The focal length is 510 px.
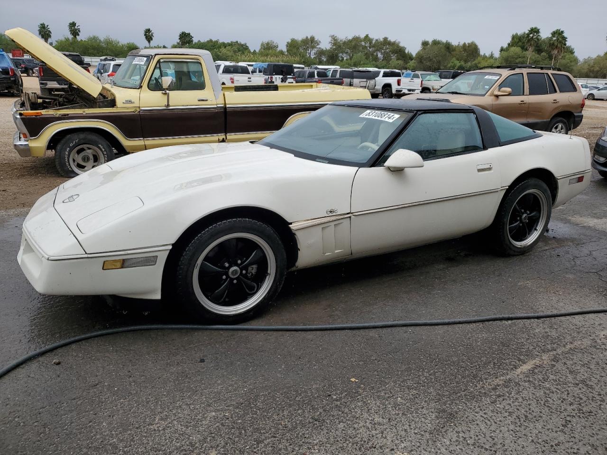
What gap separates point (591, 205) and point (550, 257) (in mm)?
2634

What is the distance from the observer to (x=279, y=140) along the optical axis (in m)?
4.38

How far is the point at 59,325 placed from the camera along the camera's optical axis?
3.24 meters

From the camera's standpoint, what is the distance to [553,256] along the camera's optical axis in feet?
15.8

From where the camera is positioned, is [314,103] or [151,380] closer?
[151,380]

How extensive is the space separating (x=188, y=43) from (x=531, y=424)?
73.6m

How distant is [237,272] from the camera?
3283mm

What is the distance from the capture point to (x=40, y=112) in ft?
24.2

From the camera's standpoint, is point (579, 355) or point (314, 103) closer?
point (579, 355)

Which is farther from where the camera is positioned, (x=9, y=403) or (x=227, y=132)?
(x=227, y=132)

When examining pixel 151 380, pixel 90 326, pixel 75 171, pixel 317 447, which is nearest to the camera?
pixel 317 447

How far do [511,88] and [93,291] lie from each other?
9.75 meters

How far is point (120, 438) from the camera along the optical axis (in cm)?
230

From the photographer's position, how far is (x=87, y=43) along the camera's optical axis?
71.9 metres

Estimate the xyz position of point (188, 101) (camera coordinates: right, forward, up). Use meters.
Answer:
(-1.81, 8.05, 1.99)

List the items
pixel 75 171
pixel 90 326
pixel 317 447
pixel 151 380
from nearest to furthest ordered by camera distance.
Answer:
pixel 317 447 < pixel 151 380 < pixel 90 326 < pixel 75 171

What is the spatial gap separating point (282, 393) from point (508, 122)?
342cm

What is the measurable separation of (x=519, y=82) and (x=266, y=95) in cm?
552

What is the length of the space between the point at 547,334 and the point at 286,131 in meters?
2.62

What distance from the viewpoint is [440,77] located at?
36.0 m

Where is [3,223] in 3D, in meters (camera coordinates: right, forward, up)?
(-3.19, 5.42, 0.04)

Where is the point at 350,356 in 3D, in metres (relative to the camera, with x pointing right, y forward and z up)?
(0.28, 3.00, -0.76)

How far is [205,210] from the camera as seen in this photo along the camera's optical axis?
308cm
